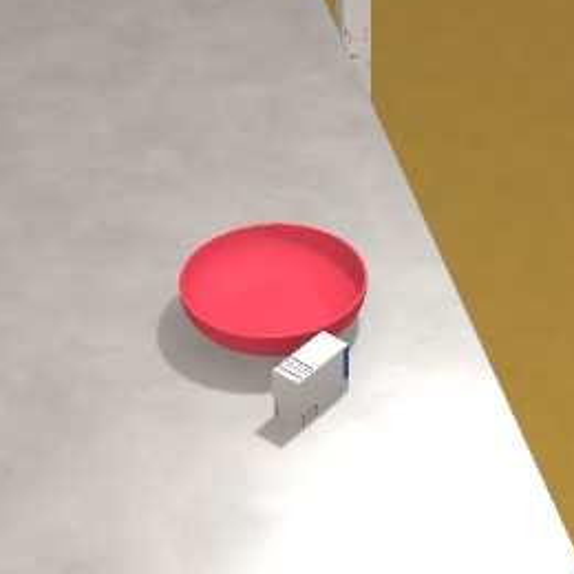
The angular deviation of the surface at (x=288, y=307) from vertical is 90°.
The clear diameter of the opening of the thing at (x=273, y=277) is 15cm.
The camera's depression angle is 38°.
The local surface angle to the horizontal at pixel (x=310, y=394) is 90°.
